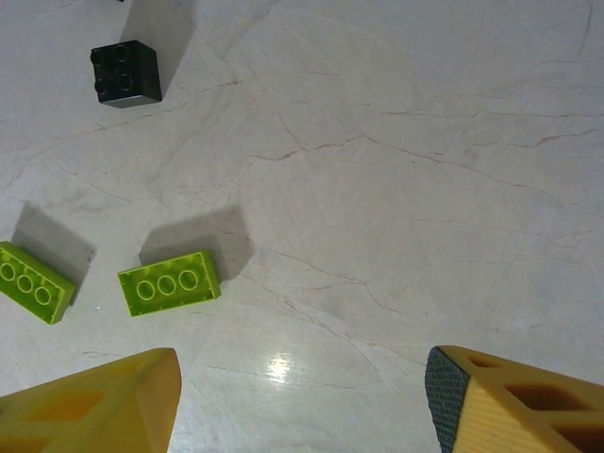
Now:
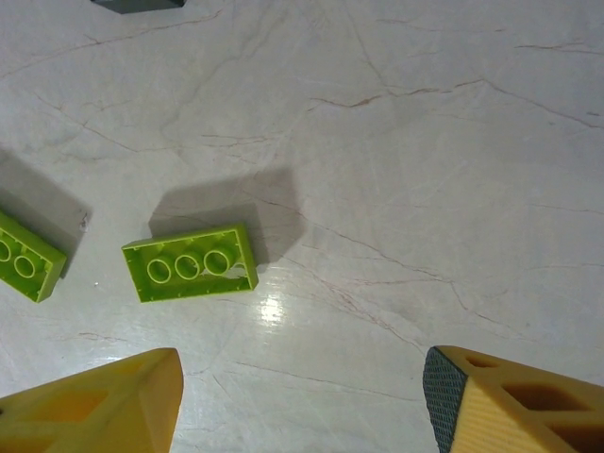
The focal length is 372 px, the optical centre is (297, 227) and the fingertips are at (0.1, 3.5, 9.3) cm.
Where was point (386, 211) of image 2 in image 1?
[310, 233]
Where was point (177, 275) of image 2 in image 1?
[159, 292]
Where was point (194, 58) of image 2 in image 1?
[170, 134]
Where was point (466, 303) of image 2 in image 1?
[379, 300]
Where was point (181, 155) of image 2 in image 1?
[162, 202]
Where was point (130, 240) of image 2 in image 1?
[124, 269]
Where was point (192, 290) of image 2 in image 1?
[170, 303]
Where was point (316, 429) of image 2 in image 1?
[277, 423]
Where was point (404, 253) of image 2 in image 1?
[327, 263]
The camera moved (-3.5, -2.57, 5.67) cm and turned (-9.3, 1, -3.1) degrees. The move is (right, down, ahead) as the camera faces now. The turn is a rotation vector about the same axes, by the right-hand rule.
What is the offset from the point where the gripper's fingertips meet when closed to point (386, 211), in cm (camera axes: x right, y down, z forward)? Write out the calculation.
Same point in image 1: (310, 233)
Lens distortion: small
Without the rotation = (310, 233) rotated by (9.3, -1, 3.1) degrees = (305, 173)
Disparity in x = 305 − 386 = -81 px
Pixels from centre = 305 − 297 = 8 px
Depth = (focal length × move right − pixels from centre × move ahead) ÷ disparity = (372 × (-3.5) − 8 × 5.67) ÷ (-81) = (-1302 − 45.36) ÷ (-81) = -1347.36 ÷ (-81) = 16.6 cm
Right of the camera = (x − centre x) × depth ÷ focal length = (386 − 297) × 16.6 ÷ 372 = 4.0 cm
Down from the camera = (y − centre y) × depth ÷ focal length = (211 − 227) × 16.6 ÷ 372 = -0.7 cm
Offset = (right, down, depth) − fingertips = (4.0, -0.7, 16.6) − (0.1, 3.5, 9.3) = (3.9, -4.2, 7.3) cm
Between the fingers? no
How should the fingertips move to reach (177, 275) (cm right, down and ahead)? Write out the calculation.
Same point in image 1: (159, 292)
Lens distortion: small
Without the rotation = (159, 292) rotated by (9.3, -1, 3.1) degrees = (152, 224)
Disparity in y = 224 − 275 = -51 px
Pixels from centre = 224 − 227 = -3 px
Depth = (focal length × move down − pixels from centre × move ahead) ÷ disparity = (372 × (-2.57) − (-3) × 5.67) ÷ (-51) = (-956.04 − (-17.01)) ÷ (-51) = -939.03 ÷ (-51) = 18.4 cm
Right of the camera = (x − centre x) × depth ÷ focal length = (177 − 297) × 18.4 ÷ 372 = -5.9 cm
Down from the camera = (y − centre y) × depth ÷ focal length = (275 − 227) × 18.4 ÷ 372 = 2.4 cm
Offset = (right, down, depth) − fingertips = (-5.9, 2.4, 18.4) − (0.1, 3.5, 9.3) = (-6.0, -1.1, 9.1) cm
Between the fingers? no
